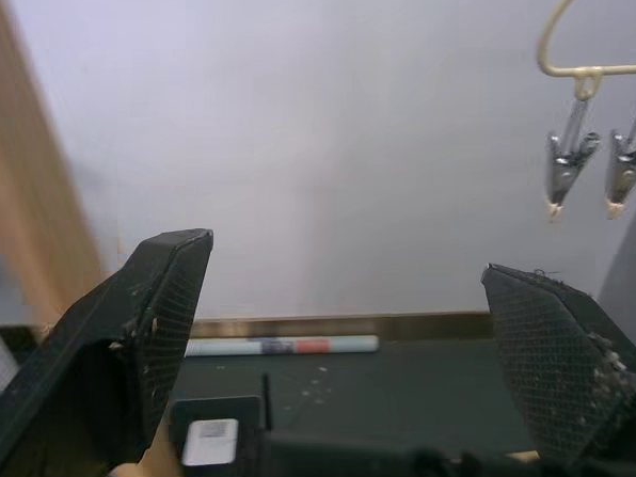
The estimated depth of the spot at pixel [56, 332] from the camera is 2.5 in.
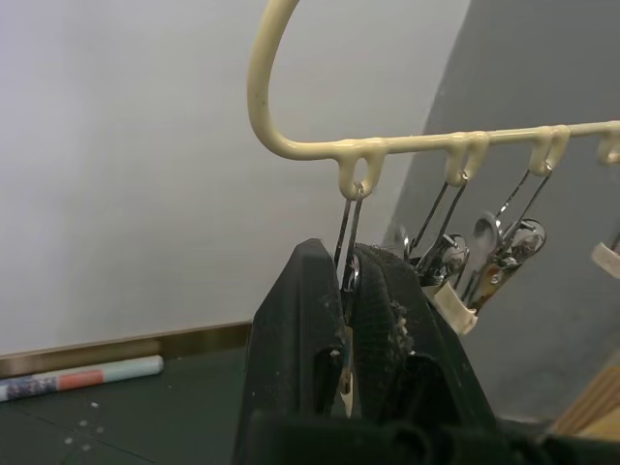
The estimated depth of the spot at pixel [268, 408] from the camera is 2.4 in.
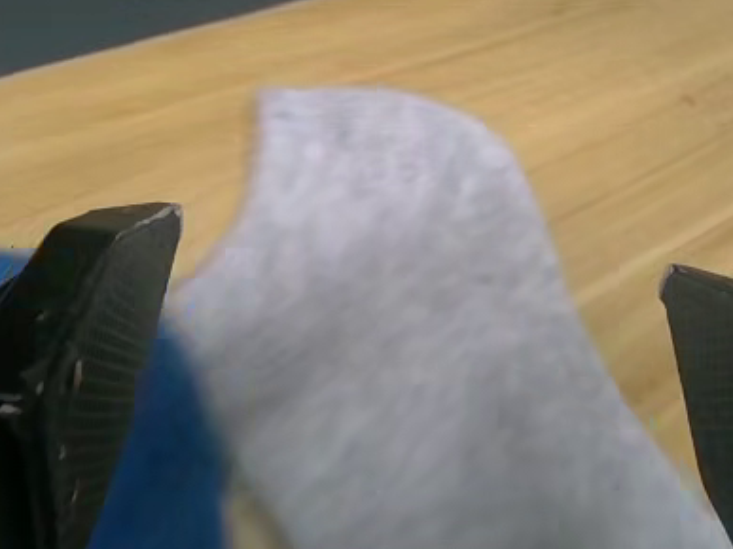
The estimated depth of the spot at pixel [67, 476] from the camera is 2.7 in.
